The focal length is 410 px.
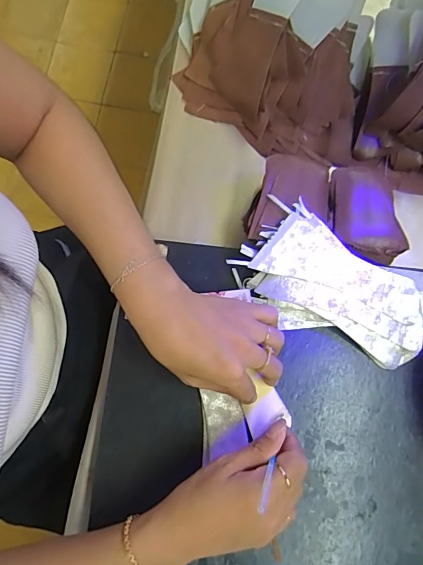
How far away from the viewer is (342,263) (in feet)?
1.229

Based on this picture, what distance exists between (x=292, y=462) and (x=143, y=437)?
0.144 metres

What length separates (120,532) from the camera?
30.2cm

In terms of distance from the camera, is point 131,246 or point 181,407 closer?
point 131,246

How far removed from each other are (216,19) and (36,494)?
0.563 m

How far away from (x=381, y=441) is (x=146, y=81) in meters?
1.297

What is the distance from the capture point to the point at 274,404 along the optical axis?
1.231ft

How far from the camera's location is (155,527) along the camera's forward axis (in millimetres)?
292

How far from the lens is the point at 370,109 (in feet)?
1.477

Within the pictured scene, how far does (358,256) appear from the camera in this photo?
0.378 metres

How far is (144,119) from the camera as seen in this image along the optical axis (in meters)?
1.331

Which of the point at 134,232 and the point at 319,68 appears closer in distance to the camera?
the point at 134,232

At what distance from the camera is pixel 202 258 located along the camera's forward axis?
1.358 feet

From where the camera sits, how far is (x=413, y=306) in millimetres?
376

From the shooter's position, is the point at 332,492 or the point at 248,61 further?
the point at 248,61

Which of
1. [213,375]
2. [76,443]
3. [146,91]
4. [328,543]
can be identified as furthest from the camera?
[146,91]

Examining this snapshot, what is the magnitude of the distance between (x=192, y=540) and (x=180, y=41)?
0.527m

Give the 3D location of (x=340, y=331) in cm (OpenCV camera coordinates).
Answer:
(12.7, 4.9, 39.4)

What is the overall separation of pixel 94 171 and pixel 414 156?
338 millimetres

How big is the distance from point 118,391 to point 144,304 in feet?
0.376

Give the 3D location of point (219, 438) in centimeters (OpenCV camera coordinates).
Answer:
(0.8, 14.3, 36.7)

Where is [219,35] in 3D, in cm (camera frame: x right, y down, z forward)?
(0.9, -27.6, 46.2)

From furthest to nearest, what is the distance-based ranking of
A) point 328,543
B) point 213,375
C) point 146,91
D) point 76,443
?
point 146,91
point 76,443
point 328,543
point 213,375
